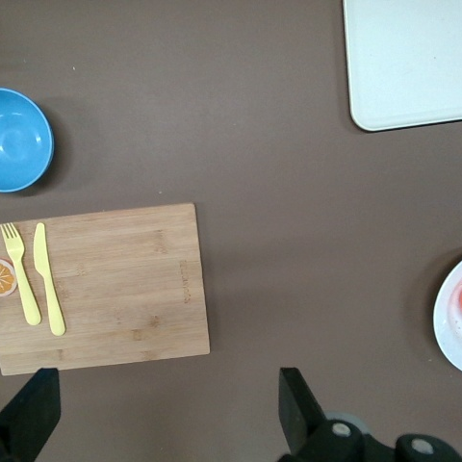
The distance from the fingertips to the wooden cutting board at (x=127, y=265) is 40.6 cm.
